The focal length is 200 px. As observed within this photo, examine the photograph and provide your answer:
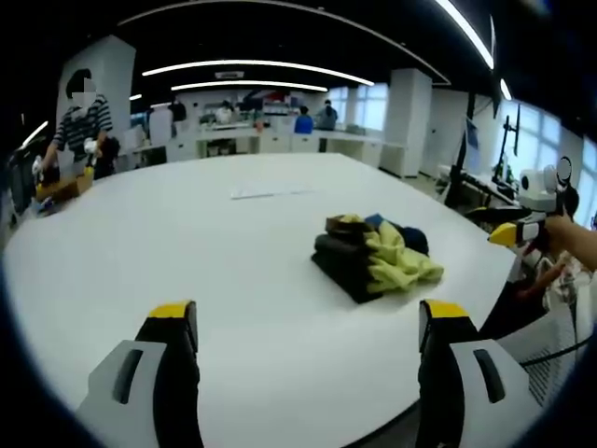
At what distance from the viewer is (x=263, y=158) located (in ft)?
3.29

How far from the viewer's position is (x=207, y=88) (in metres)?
4.27

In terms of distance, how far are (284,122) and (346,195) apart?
2.12 metres

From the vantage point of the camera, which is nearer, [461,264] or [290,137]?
[461,264]

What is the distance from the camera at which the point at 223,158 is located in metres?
0.99

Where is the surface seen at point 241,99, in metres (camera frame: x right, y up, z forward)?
(-1.900, 3.538, 4.774)

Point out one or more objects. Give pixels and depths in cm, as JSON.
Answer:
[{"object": "wide white table", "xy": [187, 252], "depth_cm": 32.1}, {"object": "flat sheet", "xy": [270, 191], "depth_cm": 59.0}]

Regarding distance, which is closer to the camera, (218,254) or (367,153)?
(218,254)

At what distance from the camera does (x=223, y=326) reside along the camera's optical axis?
0.679 ft

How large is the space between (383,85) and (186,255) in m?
5.33

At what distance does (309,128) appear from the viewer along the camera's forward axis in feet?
8.15

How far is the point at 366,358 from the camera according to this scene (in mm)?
181

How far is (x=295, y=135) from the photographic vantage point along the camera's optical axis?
2370mm

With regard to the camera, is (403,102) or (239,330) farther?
(403,102)

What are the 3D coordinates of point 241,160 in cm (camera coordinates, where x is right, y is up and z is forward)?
(-34.1, 31.8, 96.6)

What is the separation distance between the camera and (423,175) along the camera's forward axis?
13.430ft

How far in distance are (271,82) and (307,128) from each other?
366.0 cm

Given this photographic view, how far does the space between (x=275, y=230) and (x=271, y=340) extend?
24.6cm
